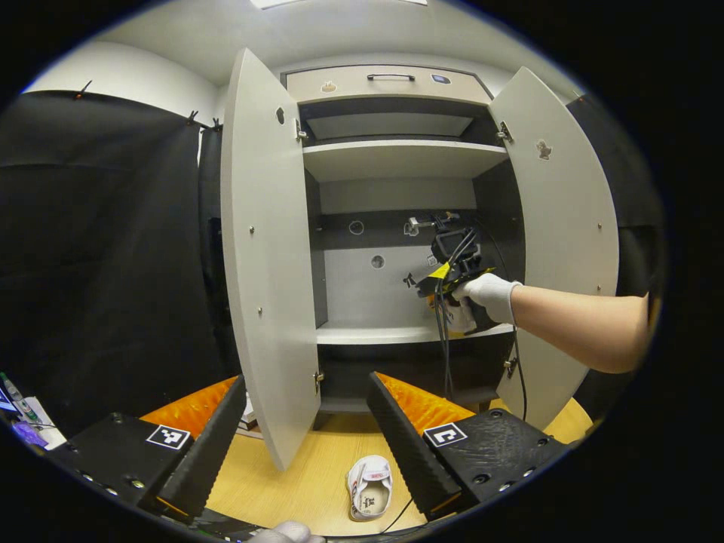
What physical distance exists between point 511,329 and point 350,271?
18.86 inches

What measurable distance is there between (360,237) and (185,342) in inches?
31.78

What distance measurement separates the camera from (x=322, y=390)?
1.730 feet

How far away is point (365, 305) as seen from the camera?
2.376ft

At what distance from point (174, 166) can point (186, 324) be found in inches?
29.94

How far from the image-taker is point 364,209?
693 mm

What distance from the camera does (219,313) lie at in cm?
90.6

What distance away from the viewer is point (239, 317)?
203 millimetres

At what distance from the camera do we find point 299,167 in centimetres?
39.1

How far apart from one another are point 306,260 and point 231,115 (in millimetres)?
296

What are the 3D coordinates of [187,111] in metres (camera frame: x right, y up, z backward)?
(-1.053, 1.241, -0.918)

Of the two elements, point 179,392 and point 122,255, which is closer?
point 122,255

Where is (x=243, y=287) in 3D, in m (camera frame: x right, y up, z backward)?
(-0.112, -0.018, -0.208)

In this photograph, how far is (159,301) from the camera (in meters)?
0.636

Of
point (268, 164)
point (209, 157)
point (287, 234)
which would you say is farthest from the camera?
point (209, 157)

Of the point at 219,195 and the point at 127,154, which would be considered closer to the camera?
the point at 127,154

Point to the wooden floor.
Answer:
[292, 483]

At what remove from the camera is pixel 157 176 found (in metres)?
0.605

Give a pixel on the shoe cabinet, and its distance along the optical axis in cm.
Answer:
[404, 154], 47.2 cm
